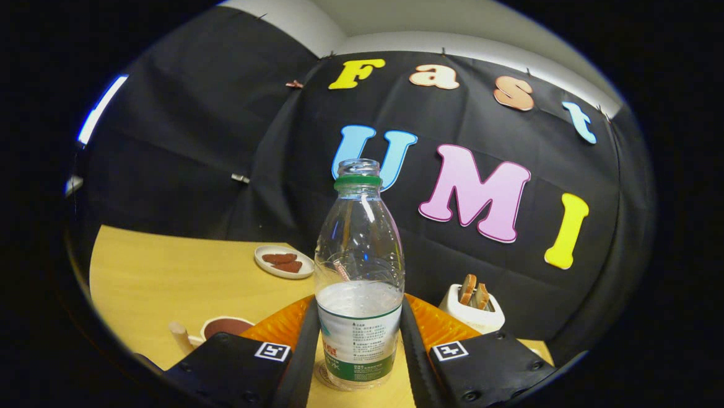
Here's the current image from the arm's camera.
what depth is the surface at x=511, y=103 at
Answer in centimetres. The surface at x=511, y=103 lies at roughly 57.9 cm from the camera.
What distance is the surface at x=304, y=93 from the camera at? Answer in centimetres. The distance from the camera to the surface at x=304, y=93 is 108.9 cm.
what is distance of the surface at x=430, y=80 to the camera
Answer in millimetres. Looking through the camera, the surface at x=430, y=80 is about 752 mm away.
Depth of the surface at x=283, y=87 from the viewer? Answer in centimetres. The z-distance from the camera to the surface at x=283, y=87 is 105.4 cm.
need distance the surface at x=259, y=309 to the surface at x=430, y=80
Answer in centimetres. A straight line from the surface at x=259, y=309 to the surface at x=430, y=80 would be 114.5 cm long.
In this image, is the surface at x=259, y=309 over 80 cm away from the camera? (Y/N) N.
